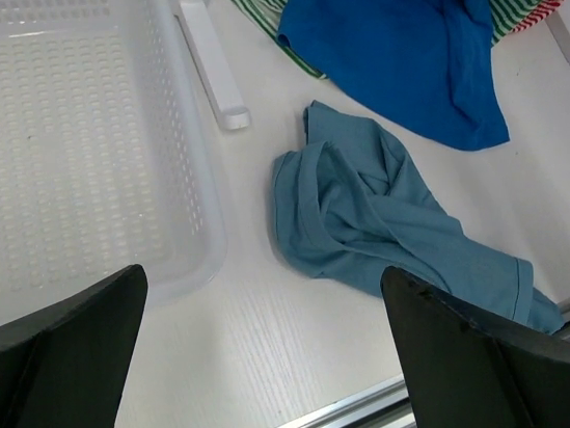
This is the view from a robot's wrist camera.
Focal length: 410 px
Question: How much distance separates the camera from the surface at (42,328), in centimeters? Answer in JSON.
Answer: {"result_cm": 8.6}

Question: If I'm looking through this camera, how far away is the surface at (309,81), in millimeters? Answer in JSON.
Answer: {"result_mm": 483}

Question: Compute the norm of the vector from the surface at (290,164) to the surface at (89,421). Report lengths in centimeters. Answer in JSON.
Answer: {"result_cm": 33.1}

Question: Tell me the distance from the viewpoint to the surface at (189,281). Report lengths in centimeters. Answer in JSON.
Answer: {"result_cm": 28.9}

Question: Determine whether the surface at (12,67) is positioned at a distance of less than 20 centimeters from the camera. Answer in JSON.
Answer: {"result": false}

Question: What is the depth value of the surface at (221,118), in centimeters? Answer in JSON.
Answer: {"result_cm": 42.6}

